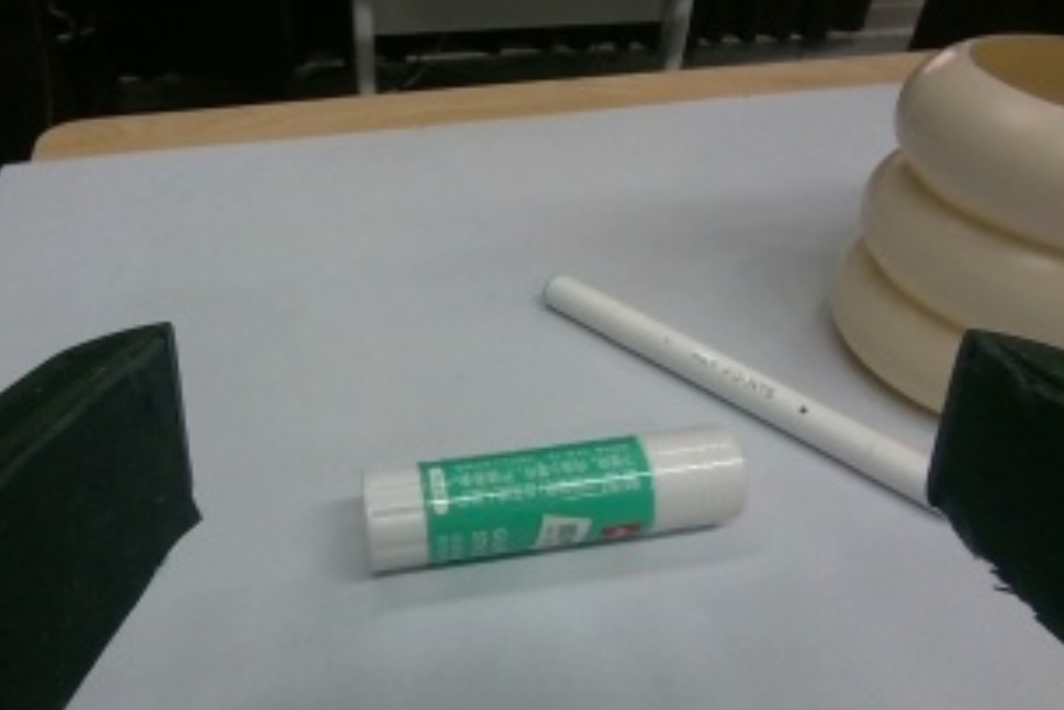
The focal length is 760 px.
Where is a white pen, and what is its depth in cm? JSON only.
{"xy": [876, 456], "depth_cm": 21.6}
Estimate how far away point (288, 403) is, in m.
0.238
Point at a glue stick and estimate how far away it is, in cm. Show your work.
Pixel: (607, 491)
Edge pixels: (369, 521), (744, 471)
Apparent size = √((744 - 369)² + (521 - 471)²) = 378 px
True size ≈ 9.5 cm
Distance from the camera = focal length × true size / apparent size = 760 × 9.5 / 378 = 19.1 cm
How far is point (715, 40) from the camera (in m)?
2.465
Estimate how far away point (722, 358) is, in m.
0.245
